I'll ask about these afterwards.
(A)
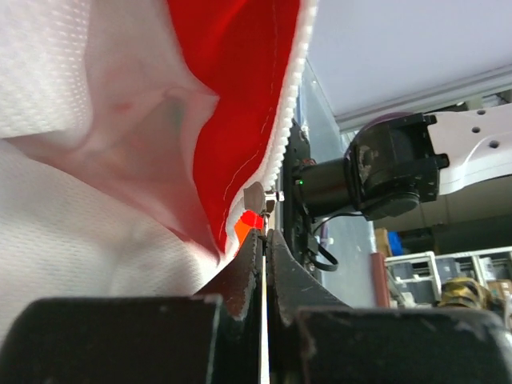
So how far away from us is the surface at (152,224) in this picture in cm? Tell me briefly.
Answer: The camera is 14 cm from the surface at (152,224).
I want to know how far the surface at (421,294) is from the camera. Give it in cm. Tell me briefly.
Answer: That's 307 cm.
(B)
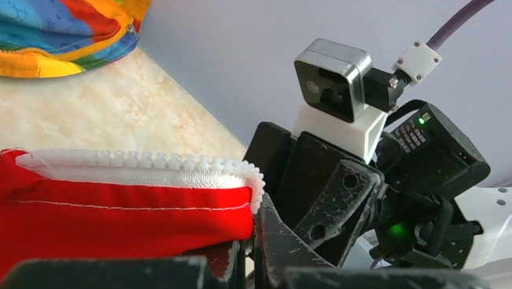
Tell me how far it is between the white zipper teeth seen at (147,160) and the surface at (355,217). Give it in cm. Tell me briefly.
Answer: Roughly 13 cm in a straight line.
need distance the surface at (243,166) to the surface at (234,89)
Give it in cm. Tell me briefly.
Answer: About 52 cm, straight-line.
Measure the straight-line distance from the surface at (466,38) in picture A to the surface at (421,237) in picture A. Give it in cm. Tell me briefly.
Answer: Just about 399 cm.
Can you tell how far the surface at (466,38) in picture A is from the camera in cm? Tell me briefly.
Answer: Maybe 57 cm.
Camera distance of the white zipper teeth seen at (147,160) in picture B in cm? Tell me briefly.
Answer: Close to 10 cm.
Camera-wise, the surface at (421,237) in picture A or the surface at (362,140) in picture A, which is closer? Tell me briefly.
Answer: That would be the surface at (362,140) in picture A.
